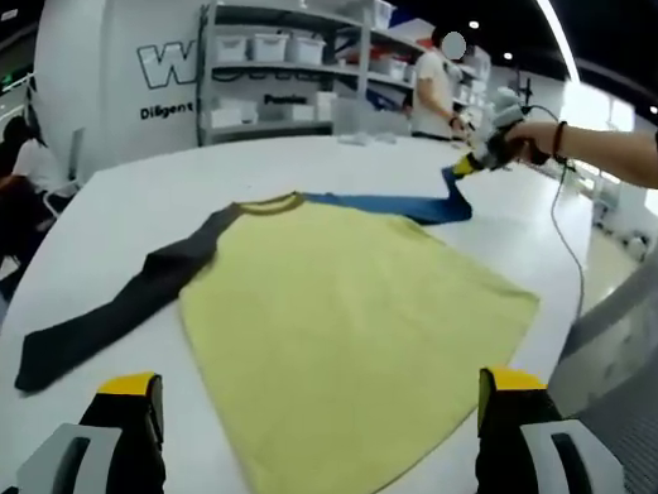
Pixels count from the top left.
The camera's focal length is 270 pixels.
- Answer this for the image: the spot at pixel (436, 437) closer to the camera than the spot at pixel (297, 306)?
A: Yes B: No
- A: Yes
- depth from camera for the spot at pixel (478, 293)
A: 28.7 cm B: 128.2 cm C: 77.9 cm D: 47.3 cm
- A: 28.7 cm
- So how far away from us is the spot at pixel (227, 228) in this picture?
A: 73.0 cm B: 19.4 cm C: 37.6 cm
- C: 37.6 cm
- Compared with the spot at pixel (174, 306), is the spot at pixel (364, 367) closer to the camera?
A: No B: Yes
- B: Yes
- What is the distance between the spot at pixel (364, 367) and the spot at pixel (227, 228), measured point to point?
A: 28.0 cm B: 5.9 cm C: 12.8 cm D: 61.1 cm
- A: 28.0 cm
